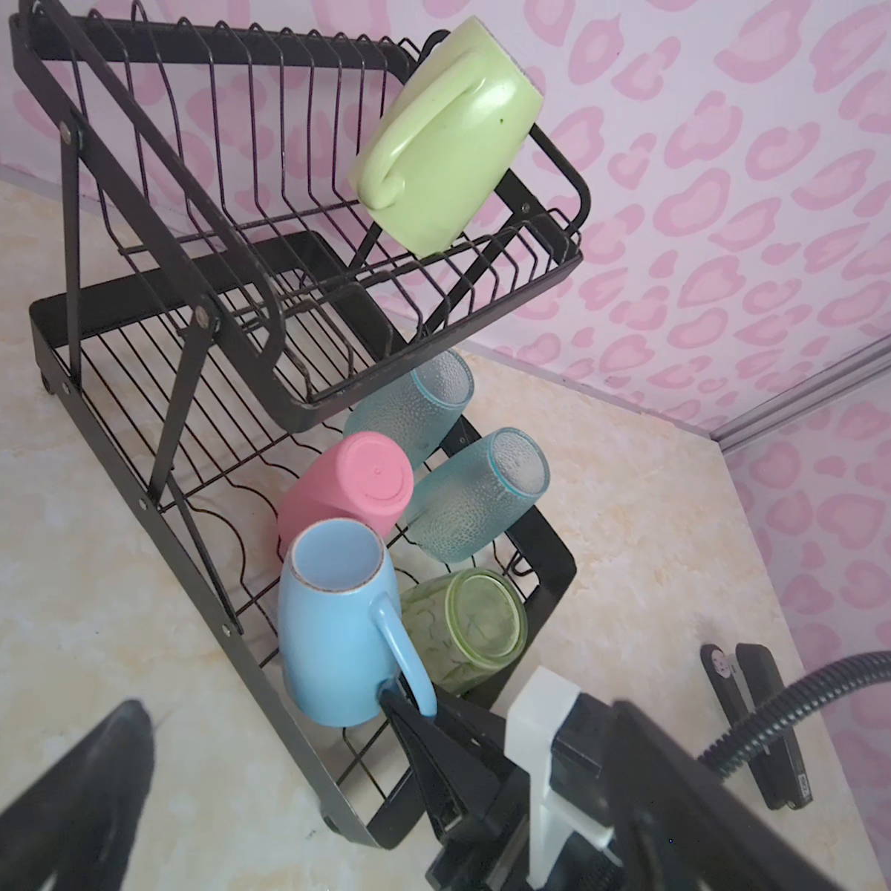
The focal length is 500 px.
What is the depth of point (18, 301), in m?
0.415
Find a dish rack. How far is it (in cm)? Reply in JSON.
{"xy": [244, 249], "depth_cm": 16.5}
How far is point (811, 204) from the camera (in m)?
0.524
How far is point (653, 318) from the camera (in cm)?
65.0
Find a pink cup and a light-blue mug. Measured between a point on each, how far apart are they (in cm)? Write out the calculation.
Pink cup: at (358, 484), depth ≈ 32.3 cm
Light-blue mug: at (348, 647), depth ≈ 28.0 cm
Gap across the image ≈ 8.3 cm
Depth gap = 32.3 - 28.0 = 4.3 cm
Straight-line distance = √(gap across the image² + depth gap²) = √(8.3² + 4.3²) = 9.3 cm
